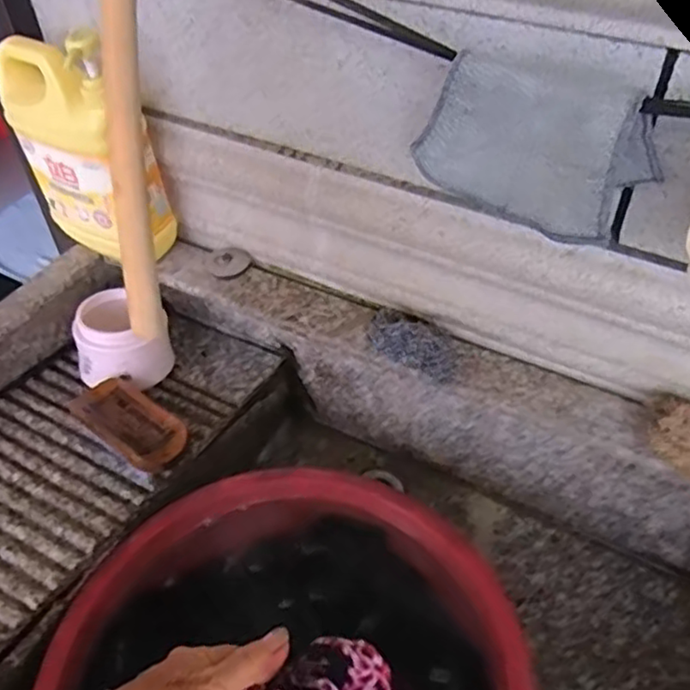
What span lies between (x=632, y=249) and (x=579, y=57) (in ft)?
0.50

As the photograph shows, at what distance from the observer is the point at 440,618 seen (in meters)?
0.58

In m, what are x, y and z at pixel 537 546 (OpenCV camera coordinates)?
(0.206, 0.216, 0.740)

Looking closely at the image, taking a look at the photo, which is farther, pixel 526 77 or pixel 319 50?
pixel 319 50

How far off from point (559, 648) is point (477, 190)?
1.500 feet

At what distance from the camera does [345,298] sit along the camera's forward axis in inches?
28.13

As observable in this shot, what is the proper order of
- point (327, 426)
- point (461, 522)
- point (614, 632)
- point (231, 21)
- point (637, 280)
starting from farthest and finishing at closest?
point (327, 426) → point (461, 522) → point (614, 632) → point (231, 21) → point (637, 280)

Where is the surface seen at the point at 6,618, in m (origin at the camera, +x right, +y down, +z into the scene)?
(-0.263, 0.212, 0.536)

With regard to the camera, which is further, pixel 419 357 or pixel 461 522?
pixel 461 522

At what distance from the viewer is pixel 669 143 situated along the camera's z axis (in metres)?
0.46

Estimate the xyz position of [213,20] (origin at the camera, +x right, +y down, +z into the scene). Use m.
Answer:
(-0.113, -0.278, 0.581)

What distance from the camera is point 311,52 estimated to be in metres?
0.55

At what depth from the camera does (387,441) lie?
81.8cm

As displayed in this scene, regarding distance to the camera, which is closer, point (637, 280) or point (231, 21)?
point (637, 280)

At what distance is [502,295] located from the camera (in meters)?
0.60

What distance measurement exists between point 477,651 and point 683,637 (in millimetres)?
246

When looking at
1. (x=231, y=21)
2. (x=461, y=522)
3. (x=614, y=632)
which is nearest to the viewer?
(x=231, y=21)

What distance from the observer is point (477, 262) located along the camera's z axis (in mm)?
584

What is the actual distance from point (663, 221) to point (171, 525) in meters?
0.49

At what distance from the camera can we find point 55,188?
2.325ft

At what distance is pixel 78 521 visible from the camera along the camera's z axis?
2.007 ft

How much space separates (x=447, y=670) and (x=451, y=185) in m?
0.38

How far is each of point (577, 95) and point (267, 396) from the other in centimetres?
49.1
